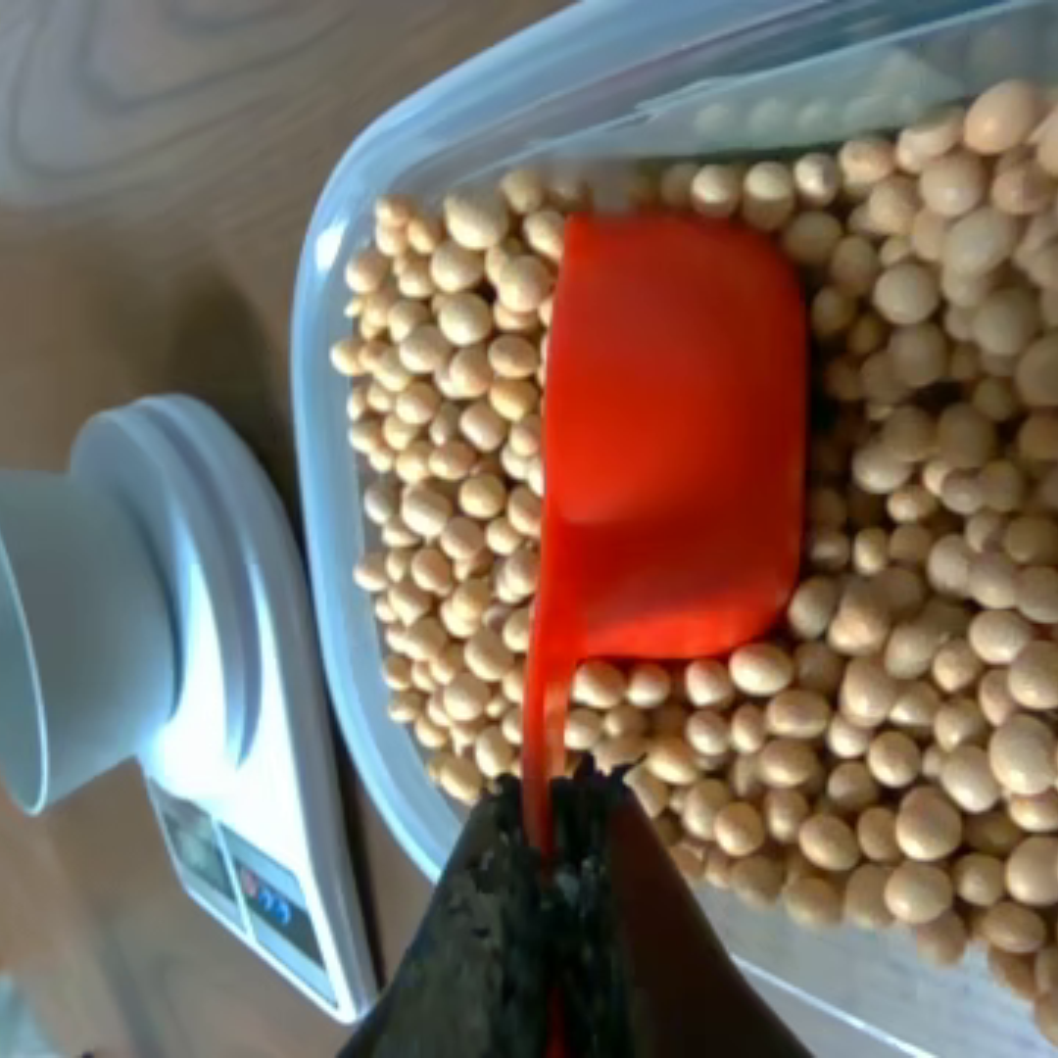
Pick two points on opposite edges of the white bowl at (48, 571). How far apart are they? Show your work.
Physical size ≈ 9.8 cm
Edge pixels: (17, 471), (104, 767)
Size in the image = √((104 − 17)² + (767 − 471)²) = 309 px
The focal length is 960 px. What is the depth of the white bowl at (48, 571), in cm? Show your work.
Distance from the camera = focal length × physical size ÷ size in the image = 960 × 9.8 ÷ 309 = 30.4 cm
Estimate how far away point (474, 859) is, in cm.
8.1
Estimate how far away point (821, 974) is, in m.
0.114
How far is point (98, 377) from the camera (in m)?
0.441
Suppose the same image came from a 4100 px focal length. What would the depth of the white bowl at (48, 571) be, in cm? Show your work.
Distance from the camera = focal length × physical size ÷ size in the image = 4100 × 9.8 ÷ 309 = 130.0 cm
